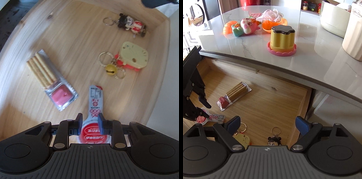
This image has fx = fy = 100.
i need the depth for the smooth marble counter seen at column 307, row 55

18.2 centimeters or so.

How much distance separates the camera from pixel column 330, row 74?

The camera is 15.5 centimeters from pixel column 330, row 74.

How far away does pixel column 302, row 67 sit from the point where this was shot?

I'd estimate 16.1 centimeters.

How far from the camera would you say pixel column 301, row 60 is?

Estimated at 17.2 centimeters.

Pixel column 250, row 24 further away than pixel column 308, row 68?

yes

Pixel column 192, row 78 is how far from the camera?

About 20.1 centimeters.

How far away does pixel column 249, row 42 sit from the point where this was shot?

Close to 20.5 centimeters.

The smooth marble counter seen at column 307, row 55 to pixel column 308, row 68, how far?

Somewhere around 3.7 centimeters.

